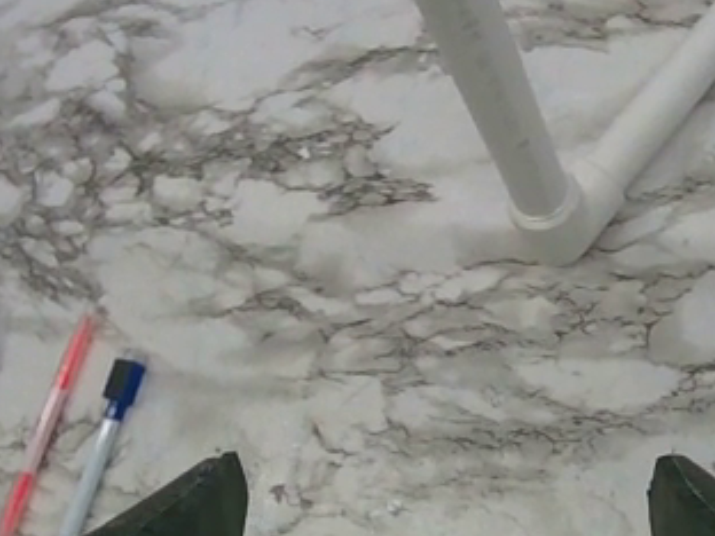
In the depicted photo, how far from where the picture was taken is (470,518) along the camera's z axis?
15.48 inches

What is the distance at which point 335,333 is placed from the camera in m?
0.467

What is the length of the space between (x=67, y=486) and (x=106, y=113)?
0.247 meters

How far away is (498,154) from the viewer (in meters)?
0.356

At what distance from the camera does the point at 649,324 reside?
15.73 inches

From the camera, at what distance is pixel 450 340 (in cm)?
43.8

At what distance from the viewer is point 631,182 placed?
42.1 centimetres

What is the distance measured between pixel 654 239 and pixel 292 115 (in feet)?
0.763

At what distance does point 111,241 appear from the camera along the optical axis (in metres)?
0.561

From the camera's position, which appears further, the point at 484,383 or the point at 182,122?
the point at 182,122

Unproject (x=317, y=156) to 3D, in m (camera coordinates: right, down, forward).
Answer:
(-0.021, -0.062, 0.526)

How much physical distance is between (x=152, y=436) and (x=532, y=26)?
0.304m

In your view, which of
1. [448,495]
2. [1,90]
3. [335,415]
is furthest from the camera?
[1,90]

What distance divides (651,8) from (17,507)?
432 mm

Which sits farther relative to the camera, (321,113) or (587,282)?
(321,113)

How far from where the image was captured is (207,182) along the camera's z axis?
55.1 centimetres

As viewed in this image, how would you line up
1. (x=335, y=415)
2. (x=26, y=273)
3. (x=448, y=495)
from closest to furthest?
(x=448, y=495)
(x=335, y=415)
(x=26, y=273)

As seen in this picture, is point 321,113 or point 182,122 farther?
point 182,122

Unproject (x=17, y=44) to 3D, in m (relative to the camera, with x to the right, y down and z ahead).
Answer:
(-0.237, -0.155, 0.686)

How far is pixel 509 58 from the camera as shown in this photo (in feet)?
1.027

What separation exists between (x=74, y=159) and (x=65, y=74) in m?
0.076

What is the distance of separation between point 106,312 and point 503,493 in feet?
0.864

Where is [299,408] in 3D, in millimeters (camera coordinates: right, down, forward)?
(-29, 71, 456)
